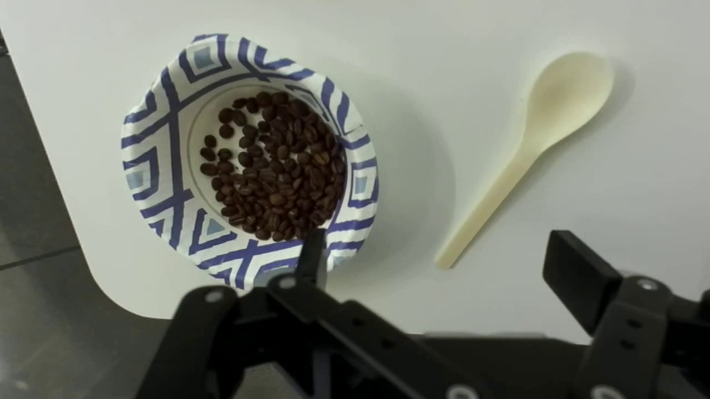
Find the depth of the white bowl at <167, 128>.
around 23.4 cm
Along the viewing direction, how far away is the cream spoon at <571, 92>?
around 20.9 cm
how far away is point <75, 31> from the camera in this shot
around 24.7 cm
